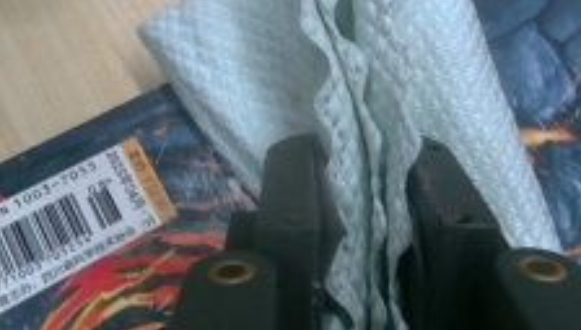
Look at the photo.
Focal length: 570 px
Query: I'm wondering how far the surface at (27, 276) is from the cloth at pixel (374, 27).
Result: 79 mm
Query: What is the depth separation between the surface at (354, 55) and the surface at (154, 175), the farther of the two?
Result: 28 mm
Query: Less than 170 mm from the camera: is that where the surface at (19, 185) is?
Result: yes
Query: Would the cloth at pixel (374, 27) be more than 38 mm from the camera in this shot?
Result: yes
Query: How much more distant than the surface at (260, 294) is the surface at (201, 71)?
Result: 34 mm
